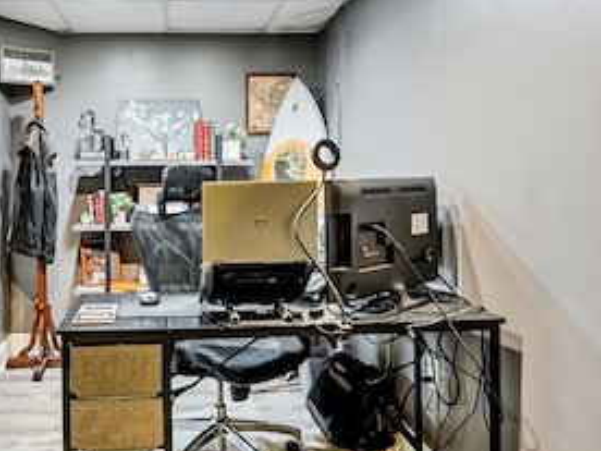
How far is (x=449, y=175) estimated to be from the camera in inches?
98.1

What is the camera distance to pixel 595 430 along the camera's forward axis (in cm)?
175

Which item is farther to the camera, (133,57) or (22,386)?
(133,57)

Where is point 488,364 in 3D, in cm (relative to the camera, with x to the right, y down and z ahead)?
(57, 44, 209)

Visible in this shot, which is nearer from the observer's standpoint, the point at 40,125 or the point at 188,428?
the point at 188,428

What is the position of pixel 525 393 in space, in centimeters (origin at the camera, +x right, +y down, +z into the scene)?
(66, 51, 203)

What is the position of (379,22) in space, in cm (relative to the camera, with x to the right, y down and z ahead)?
(39, -111, 314)

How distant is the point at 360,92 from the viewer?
11.7ft

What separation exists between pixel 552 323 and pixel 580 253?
0.25 metres

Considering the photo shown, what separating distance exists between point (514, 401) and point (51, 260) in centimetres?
286

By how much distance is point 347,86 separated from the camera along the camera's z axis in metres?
3.81

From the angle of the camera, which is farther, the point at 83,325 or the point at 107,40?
the point at 107,40

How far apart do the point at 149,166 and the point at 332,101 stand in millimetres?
1417

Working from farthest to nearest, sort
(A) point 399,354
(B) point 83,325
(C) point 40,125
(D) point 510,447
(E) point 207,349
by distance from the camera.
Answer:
1. (C) point 40,125
2. (A) point 399,354
3. (E) point 207,349
4. (D) point 510,447
5. (B) point 83,325

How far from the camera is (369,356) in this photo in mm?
3433

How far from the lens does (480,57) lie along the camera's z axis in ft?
7.24

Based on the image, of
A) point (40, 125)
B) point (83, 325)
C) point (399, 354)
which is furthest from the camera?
point (40, 125)

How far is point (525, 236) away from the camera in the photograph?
2.01m

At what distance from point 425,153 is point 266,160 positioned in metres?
1.69

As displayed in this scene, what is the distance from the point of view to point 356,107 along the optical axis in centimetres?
366

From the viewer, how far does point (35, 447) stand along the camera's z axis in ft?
8.63

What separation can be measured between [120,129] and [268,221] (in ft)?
8.19

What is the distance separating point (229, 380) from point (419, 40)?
173cm
